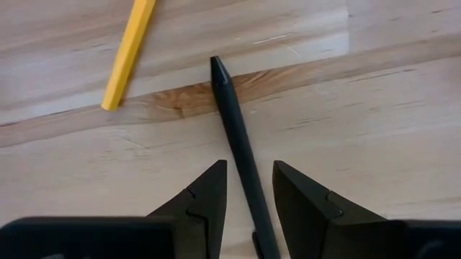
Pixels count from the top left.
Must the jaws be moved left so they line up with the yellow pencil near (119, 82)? yep
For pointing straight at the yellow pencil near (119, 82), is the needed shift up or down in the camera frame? up
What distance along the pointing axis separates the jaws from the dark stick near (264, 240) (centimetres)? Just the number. 1.0
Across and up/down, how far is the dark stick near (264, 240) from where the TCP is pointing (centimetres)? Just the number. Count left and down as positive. (-0.9, 5.2)
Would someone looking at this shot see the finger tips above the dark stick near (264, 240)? yep
